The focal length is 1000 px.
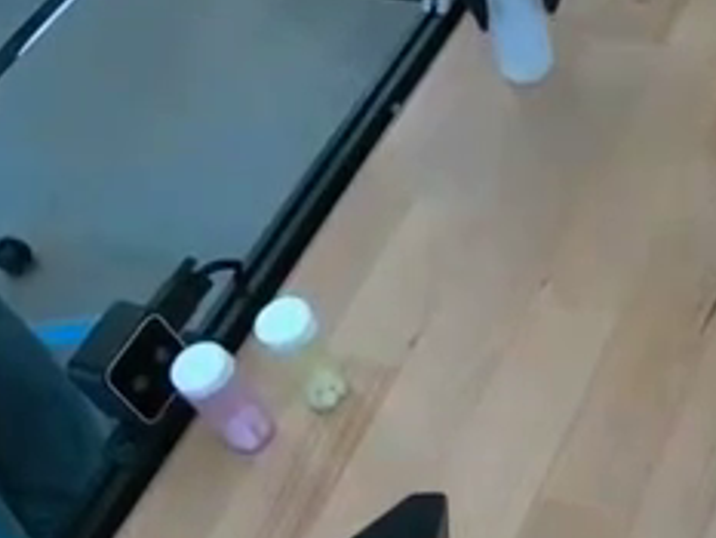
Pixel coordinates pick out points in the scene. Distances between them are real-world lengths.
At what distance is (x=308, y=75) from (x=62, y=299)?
0.67 meters

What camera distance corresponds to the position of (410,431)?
1.573 ft

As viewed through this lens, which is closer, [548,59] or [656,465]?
[656,465]

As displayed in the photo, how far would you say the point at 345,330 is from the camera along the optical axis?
0.54 meters

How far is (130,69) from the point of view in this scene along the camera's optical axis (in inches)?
94.08

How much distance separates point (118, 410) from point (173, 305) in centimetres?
6.0

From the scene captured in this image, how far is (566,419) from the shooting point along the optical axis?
1.488 feet

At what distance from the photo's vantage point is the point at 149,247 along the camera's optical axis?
195.7cm

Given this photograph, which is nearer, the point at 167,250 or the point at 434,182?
the point at 434,182

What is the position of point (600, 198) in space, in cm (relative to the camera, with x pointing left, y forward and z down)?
(-13.3, 53.8, -3.9)

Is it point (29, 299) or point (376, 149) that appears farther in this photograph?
point (29, 299)

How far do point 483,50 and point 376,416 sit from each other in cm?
27.6

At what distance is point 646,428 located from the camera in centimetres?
43.6

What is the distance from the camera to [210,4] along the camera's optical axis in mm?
2459

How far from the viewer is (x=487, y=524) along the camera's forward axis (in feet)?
1.42

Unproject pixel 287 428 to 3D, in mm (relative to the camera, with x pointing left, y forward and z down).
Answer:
(33, 507, 80)

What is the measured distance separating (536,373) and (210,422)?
15.7cm
